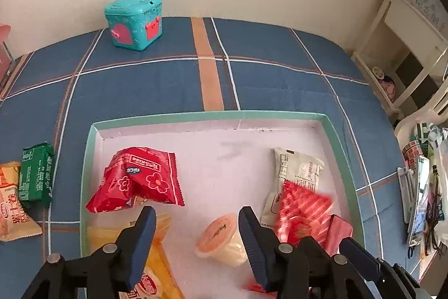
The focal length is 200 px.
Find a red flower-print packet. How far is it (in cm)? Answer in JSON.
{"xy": [139, 181], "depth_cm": 14.7}
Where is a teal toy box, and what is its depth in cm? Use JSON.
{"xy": [135, 23], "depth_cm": 23.2}
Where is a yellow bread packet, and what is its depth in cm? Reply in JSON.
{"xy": [158, 293], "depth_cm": 11.8}
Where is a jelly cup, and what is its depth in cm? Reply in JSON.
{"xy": [222, 238], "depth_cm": 14.7}
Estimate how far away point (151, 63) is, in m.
0.267
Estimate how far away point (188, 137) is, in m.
0.219
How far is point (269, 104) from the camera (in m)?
0.248
